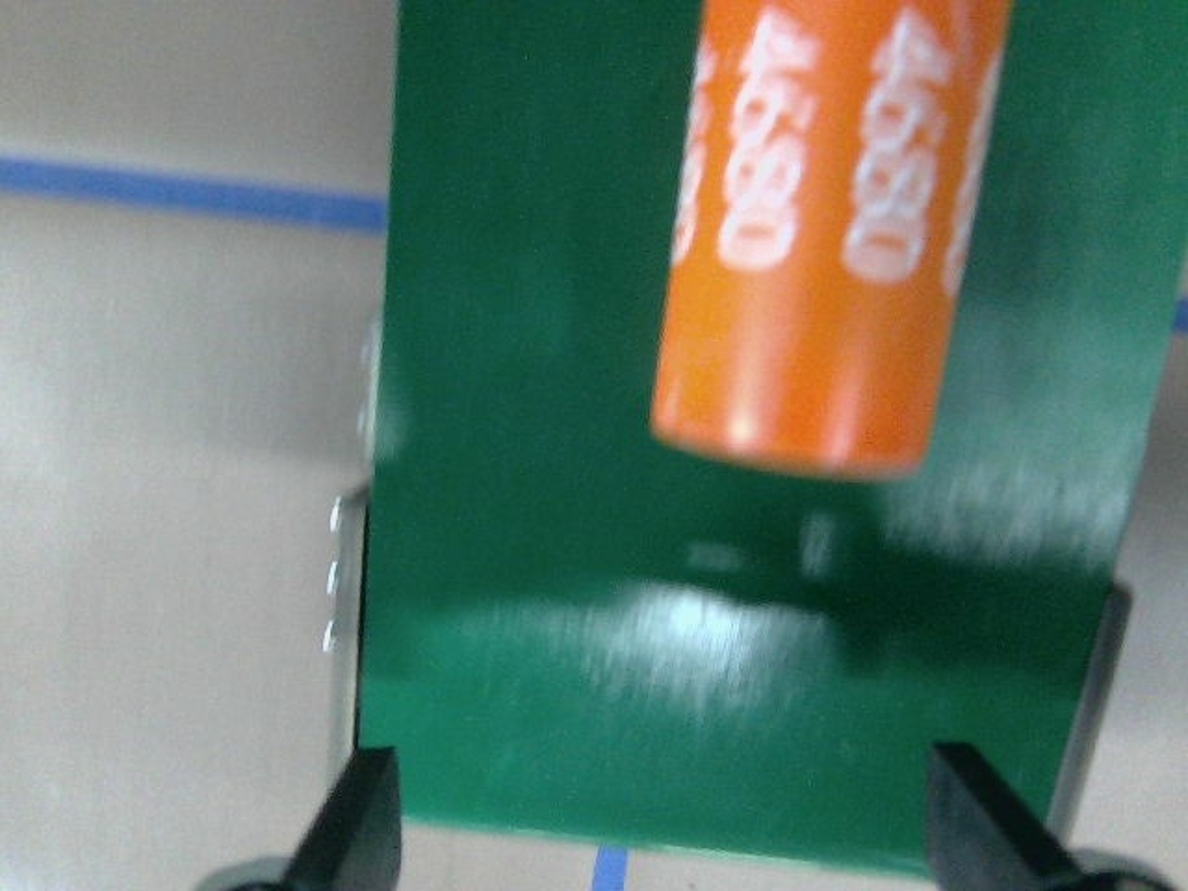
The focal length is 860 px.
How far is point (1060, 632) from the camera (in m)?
0.172
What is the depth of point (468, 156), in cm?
15.6
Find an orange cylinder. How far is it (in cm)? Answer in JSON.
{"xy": [839, 112], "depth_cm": 12.2}
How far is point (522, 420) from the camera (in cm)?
16.6
